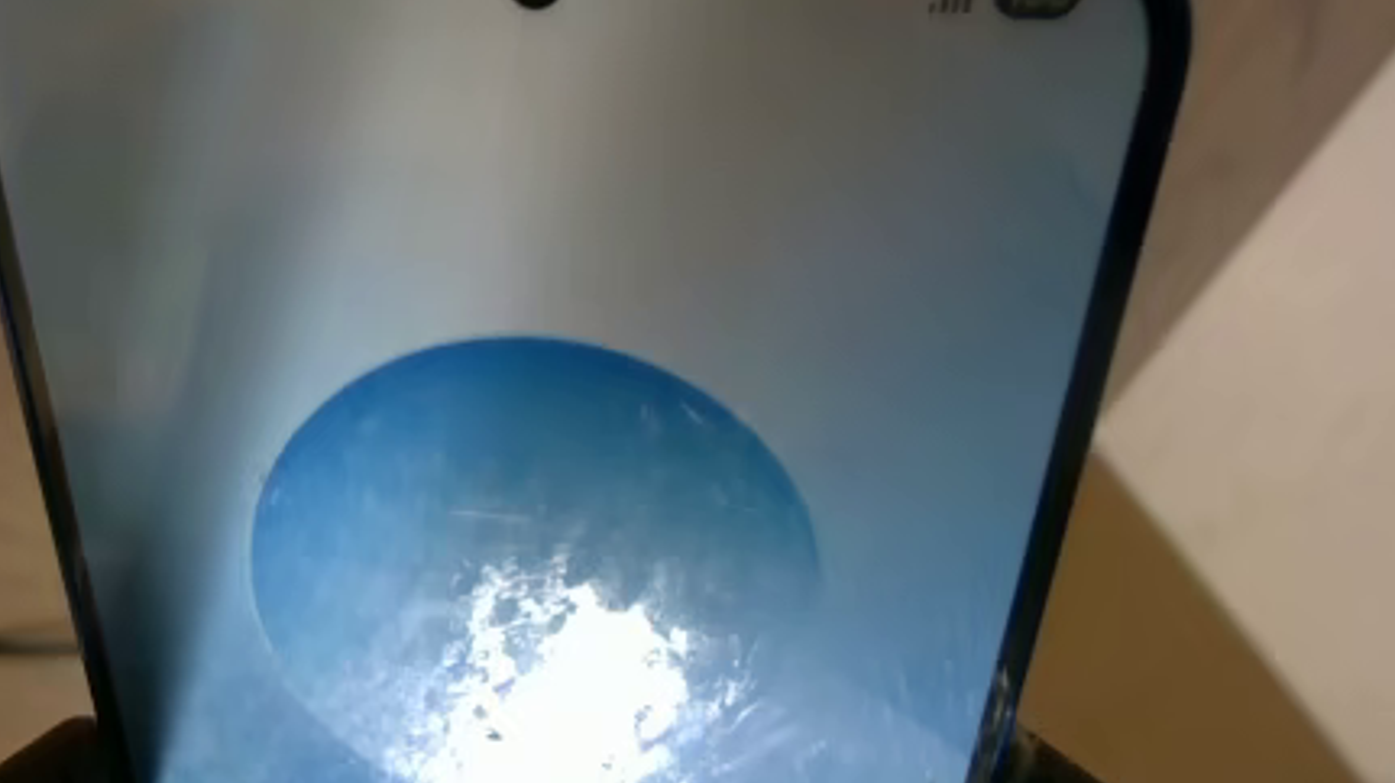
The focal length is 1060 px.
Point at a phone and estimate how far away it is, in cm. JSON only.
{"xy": [568, 208], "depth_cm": 7.1}
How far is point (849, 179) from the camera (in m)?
0.069
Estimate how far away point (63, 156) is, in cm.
7.1
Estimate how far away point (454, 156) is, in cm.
7.0
